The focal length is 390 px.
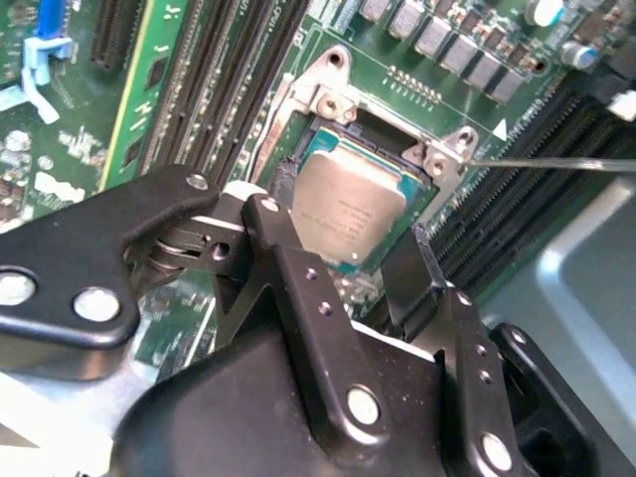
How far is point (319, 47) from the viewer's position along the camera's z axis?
130mm

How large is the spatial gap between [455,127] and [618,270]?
0.269ft

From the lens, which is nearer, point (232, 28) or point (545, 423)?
point (545, 423)

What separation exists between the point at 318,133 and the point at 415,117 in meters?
0.036

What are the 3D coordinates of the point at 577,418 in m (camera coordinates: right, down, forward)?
(0.060, 0.042, 0.090)

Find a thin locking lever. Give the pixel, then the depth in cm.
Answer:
(556, 162), 11.1 cm

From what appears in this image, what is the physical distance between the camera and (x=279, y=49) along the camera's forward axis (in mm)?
129

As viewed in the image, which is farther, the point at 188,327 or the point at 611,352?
the point at 188,327

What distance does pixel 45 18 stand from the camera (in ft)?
0.387

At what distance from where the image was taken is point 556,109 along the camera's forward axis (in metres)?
0.138

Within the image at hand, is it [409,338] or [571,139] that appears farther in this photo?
[571,139]

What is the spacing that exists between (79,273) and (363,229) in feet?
0.371

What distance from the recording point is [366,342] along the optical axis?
83 mm

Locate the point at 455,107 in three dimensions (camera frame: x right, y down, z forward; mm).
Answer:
(50, -46, 140)

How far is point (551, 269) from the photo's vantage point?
0.170m

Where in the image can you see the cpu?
(348, 213)

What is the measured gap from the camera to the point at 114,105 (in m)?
0.142

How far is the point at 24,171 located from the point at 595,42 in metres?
0.214

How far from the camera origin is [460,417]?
2.79 inches
